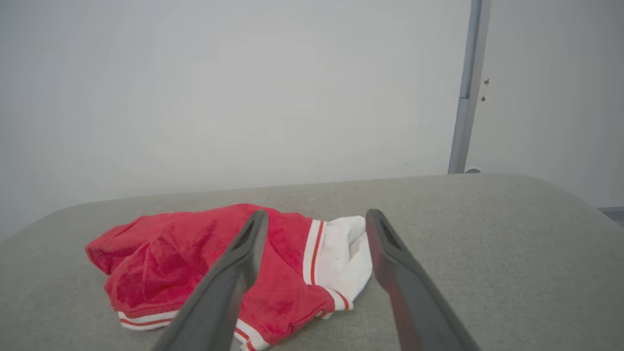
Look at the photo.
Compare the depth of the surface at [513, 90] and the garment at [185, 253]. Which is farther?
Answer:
the surface at [513, 90]
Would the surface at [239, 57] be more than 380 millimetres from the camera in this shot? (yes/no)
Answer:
yes
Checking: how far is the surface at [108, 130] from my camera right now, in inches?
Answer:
24.3 inches
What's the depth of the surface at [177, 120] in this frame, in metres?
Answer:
0.599 metres
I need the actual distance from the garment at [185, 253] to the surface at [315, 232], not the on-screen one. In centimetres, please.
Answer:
13.3 centimetres
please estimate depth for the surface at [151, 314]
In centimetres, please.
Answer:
22.1 centimetres
